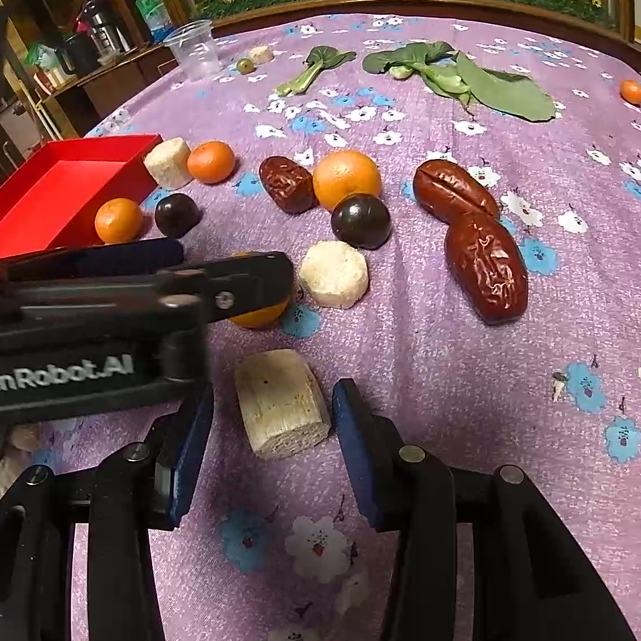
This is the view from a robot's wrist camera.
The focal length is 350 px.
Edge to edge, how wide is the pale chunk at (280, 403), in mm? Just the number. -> 28
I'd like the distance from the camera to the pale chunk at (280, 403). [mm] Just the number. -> 110
